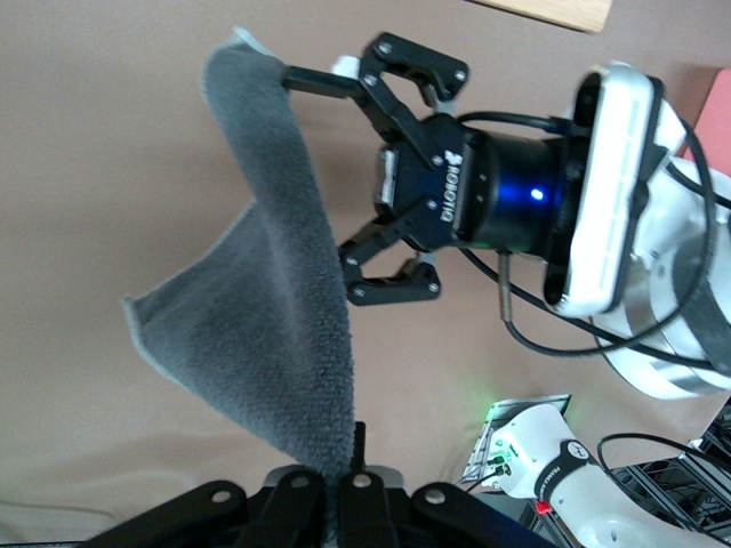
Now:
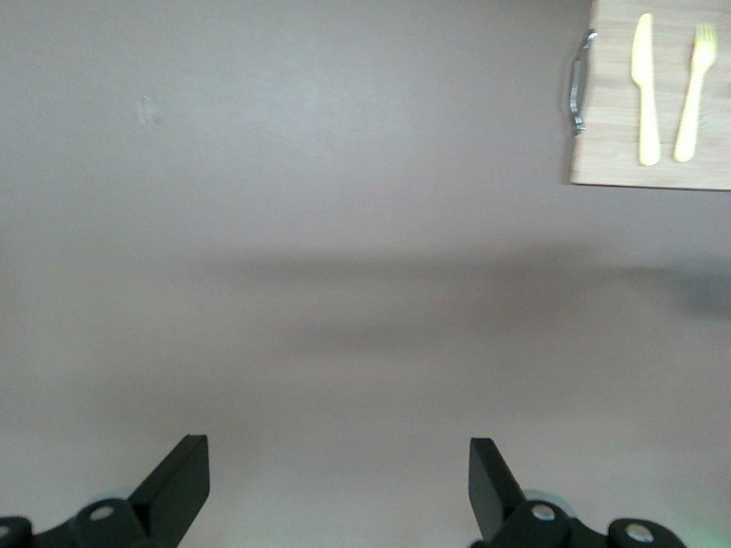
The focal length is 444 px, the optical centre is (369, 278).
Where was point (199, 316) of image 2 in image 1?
out of view
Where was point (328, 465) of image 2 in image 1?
[23, 321]
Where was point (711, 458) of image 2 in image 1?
[475, 315]
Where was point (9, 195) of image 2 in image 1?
out of view
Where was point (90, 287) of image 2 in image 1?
out of view
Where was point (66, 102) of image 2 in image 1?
out of view
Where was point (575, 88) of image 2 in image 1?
out of view
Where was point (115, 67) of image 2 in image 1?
out of view
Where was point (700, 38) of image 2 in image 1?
out of view
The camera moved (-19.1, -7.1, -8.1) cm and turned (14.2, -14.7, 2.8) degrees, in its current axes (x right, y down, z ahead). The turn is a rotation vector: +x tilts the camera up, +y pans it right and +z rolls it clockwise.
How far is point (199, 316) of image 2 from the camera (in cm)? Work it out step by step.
Match in image 1: out of view, so can't triangulate
Depth by eye: about 55.5 cm
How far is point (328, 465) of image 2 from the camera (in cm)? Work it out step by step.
Match in image 1: (23, 321)
Lens distortion: small
Corrected for the turn = (23, 321) rotated by (-14.2, 14.7, -2.8) degrees = (170, 436)
Parallax in x = 170 - 328 = -158 px
Pixels from centre = 170 - 369 = -199 px
Depth = (focal length * move right - pixels from centre * move ahead) / parallax = (444 * (-19.1) - (-199) * (-8.1)) / (-158) = (-8480.4 - 1611.9) / (-158) = -10092.3 / (-158) = 63.9 cm
